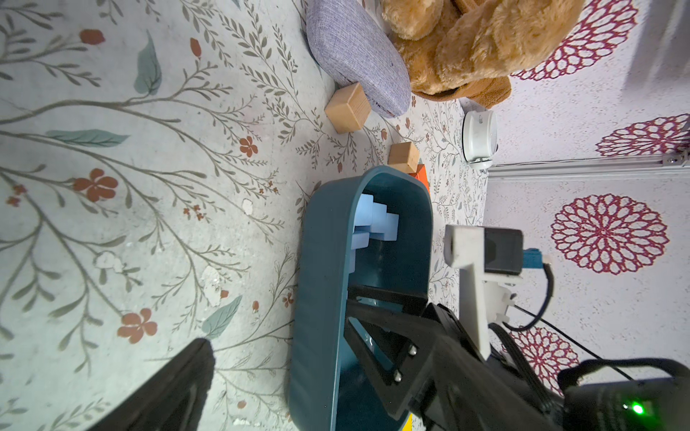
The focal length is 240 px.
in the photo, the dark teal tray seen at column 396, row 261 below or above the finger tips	above
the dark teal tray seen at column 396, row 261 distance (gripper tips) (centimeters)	21.4
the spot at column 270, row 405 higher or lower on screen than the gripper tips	lower
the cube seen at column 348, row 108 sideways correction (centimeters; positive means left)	-1.9
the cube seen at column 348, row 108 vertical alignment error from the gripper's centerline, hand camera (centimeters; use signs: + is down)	-6.9
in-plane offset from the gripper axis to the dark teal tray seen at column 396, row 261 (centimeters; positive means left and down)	-8.3, 9.2
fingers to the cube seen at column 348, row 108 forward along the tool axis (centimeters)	17.7
